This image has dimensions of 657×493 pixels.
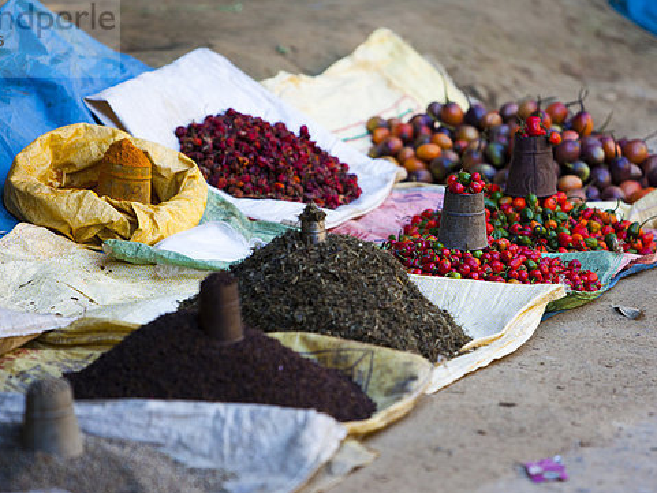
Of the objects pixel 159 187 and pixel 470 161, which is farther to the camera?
pixel 470 161

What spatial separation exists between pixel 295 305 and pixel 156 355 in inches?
22.3

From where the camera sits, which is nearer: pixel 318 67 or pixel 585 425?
pixel 585 425

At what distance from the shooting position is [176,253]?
10.6 ft

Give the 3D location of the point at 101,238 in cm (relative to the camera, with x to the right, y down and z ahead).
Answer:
(-97, -4, 345)

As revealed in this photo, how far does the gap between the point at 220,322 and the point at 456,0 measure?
6.66 metres

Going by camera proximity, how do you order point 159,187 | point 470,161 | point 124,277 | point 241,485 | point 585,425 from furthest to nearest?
point 470,161
point 159,187
point 124,277
point 585,425
point 241,485

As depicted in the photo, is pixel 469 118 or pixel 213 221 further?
pixel 469 118

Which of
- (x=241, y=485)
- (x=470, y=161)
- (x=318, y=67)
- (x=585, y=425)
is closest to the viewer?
(x=241, y=485)

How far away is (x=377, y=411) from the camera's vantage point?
2.26 metres

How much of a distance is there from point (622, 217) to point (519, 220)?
0.63m

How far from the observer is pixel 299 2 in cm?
797

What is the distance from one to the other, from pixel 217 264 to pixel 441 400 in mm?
1167

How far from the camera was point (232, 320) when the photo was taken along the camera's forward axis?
2.20 meters

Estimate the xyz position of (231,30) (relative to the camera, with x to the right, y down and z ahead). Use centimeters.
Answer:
(-79, -176, 658)

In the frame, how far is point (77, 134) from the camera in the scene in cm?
375

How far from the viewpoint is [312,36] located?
6675mm

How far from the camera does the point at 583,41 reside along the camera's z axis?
809 cm

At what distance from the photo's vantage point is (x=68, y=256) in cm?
330

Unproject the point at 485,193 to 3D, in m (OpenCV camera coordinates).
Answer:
(0.78, -0.26, 3.99)

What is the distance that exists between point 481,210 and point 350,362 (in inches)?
51.0

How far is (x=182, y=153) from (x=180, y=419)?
220 cm

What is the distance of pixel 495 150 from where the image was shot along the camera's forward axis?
4754 millimetres
